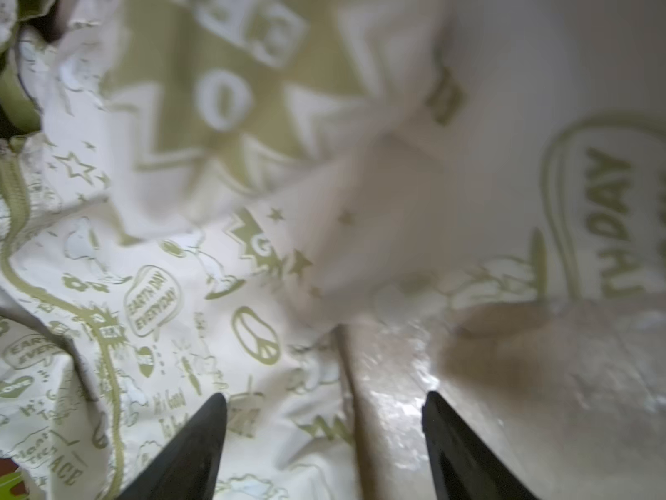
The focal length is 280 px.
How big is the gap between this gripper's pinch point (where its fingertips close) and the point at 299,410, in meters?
0.037

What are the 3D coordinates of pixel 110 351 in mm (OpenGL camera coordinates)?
(-189, -80, -229)

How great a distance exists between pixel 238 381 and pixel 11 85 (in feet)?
0.867

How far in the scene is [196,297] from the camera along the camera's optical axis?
15.6 centimetres

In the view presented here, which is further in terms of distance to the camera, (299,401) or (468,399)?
(299,401)

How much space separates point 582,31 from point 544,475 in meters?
0.126

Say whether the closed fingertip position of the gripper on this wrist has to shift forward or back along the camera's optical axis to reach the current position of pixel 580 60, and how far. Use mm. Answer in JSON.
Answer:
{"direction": "back", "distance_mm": 18}

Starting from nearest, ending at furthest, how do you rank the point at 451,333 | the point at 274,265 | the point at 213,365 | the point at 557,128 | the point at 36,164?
the point at 557,128 → the point at 451,333 → the point at 274,265 → the point at 213,365 → the point at 36,164

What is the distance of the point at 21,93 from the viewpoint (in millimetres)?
197

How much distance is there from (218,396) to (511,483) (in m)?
0.080

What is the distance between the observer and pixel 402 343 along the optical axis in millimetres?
113

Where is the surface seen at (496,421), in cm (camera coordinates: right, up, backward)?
(5.8, -5.6, -10.1)

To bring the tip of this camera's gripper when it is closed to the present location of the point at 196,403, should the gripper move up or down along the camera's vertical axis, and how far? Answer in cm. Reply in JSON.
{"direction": "down", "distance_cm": 4.3}

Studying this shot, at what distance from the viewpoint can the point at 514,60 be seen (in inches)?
3.29

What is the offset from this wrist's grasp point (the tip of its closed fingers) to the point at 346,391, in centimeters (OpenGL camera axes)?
(0.9, -0.7, -2.8)

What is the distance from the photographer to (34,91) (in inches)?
7.65

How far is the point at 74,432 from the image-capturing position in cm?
24.6

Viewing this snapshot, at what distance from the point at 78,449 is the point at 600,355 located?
37.4 centimetres

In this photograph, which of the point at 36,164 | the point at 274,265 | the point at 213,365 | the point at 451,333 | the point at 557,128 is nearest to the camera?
the point at 557,128

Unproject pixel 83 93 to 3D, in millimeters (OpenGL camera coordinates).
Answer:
(-144, 84, -155)

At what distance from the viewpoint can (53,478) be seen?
228mm

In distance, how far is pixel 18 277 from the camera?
0.698ft

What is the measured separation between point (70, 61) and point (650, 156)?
0.255 meters

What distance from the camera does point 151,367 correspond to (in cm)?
20.0

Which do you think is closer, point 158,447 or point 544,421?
point 544,421

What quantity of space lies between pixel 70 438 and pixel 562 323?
1.216 ft

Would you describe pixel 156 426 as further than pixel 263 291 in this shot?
Yes
